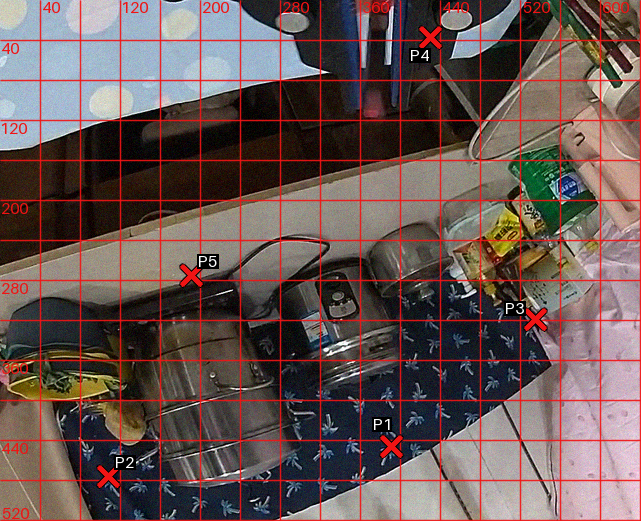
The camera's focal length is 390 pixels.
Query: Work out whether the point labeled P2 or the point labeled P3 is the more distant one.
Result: the point labeled P3
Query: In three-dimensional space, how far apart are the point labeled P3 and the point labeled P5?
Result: 106.6cm
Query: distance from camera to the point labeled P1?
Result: 98.3cm
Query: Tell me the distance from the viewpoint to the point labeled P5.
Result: 70.5cm
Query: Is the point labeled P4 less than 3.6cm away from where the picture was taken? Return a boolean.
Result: false
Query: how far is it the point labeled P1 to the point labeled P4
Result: 107.5cm
